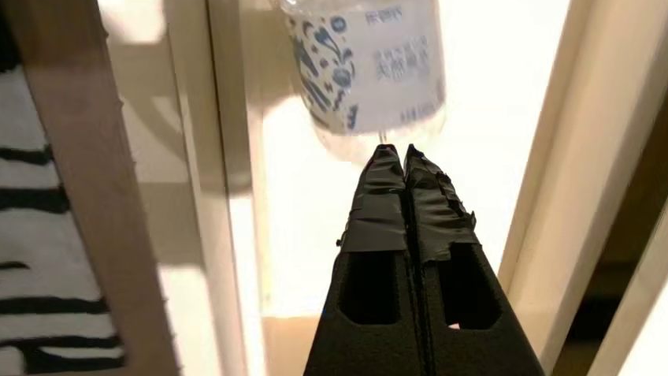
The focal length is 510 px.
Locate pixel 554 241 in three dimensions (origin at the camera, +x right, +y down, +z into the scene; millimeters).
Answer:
(136, 33, 307)

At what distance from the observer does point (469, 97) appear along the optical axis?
281 mm

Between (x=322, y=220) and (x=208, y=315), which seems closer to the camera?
(x=208, y=315)

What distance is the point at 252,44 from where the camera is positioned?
10.03 inches

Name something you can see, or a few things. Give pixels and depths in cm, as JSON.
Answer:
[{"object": "bottle", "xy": [359, 52], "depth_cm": 20.4}]

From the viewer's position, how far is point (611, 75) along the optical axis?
252 mm

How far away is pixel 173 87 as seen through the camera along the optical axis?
17.4 centimetres

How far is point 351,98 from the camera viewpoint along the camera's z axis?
21.6 centimetres

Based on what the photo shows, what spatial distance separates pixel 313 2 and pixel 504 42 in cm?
11.7

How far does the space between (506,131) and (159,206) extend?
0.658 ft

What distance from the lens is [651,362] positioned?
238 mm

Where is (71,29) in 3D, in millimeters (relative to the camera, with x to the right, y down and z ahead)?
(-290, -175, 572)

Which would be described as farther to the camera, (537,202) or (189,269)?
(537,202)

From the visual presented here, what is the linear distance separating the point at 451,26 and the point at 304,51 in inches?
3.47

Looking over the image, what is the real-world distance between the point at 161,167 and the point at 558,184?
0.230m

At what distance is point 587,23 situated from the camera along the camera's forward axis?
10.31 inches

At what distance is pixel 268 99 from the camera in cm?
27.3

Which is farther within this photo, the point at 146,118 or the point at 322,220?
the point at 322,220
